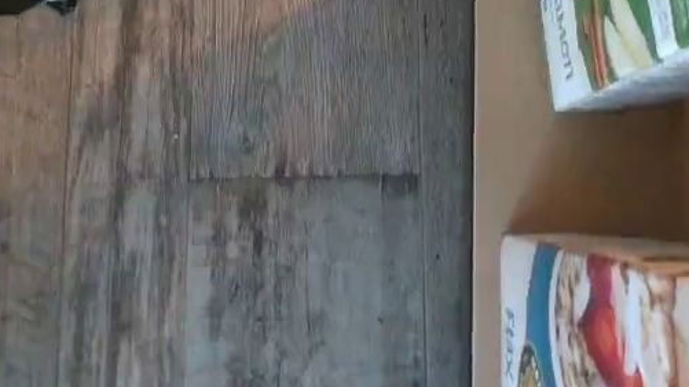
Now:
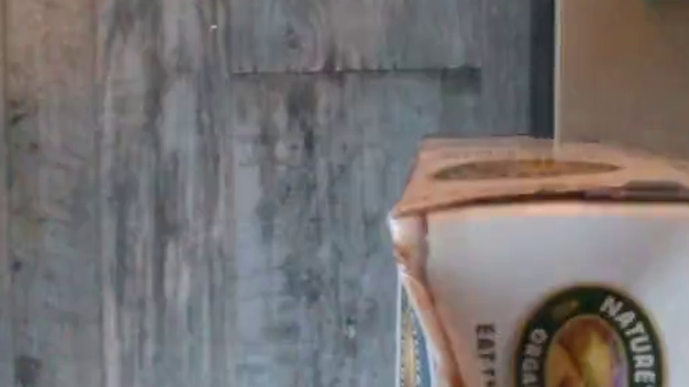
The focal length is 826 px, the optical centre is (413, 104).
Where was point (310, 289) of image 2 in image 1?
out of view
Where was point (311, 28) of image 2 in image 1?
[265, 137]
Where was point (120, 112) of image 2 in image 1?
[86, 214]
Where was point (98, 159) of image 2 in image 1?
[62, 258]
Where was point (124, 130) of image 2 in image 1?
[88, 231]
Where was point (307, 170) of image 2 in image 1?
[255, 269]
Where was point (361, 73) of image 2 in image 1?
[308, 179]
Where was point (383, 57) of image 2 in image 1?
[328, 163]
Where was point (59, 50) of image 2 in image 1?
[34, 156]
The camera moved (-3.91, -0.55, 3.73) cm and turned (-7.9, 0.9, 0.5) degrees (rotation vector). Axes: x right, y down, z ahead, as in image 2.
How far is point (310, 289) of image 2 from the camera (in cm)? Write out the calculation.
In image 1: out of view, so can't triangulate
Depth ≈ 43.5 cm
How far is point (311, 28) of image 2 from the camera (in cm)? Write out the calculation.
In image 1: (265, 137)
Lens distortion: small
Without the rotation = (265, 137) rotated by (7.9, -0.9, -0.5) degrees = (251, 24)
Parallax in x = 251 − 311 = -60 px
Pixels from centre = 251 − 413 = -162 px
Depth = (focal length × move right − pixels from centre × move ahead) ÷ parallax = (826 × (-3.91) − (-162) × 3.73) ÷ (-60) = (-3229.66 − (-604.26)) ÷ (-60) = -2625.4 ÷ (-60) = 43.8 cm
